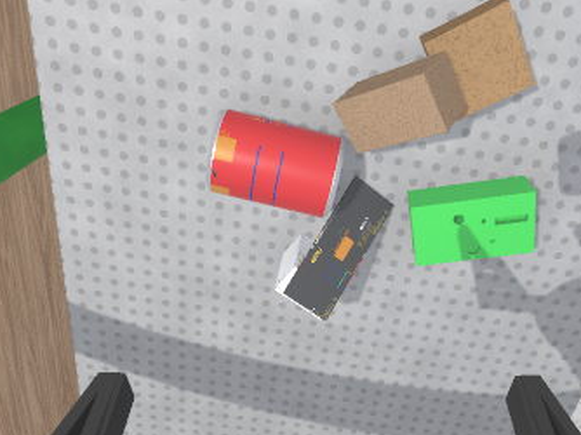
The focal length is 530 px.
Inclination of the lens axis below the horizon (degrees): 63°
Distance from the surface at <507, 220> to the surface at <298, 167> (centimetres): 20.6cm
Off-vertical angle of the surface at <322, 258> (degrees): 50°
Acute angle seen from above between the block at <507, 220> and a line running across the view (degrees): 11°
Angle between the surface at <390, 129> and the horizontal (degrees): 32°
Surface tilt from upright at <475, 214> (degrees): 88°
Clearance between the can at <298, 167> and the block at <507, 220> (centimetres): 7.3cm
